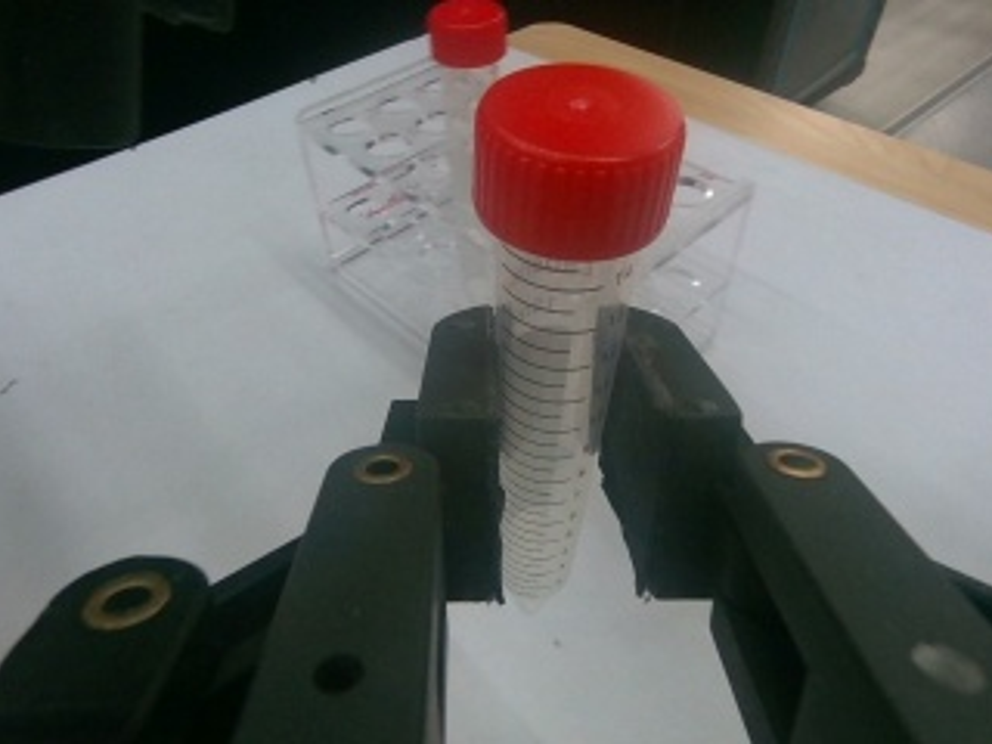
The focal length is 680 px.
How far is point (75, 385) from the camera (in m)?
0.26
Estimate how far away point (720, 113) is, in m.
0.44
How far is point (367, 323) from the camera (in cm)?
28.6
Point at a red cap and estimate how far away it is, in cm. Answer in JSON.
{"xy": [578, 125], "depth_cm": 6.3}
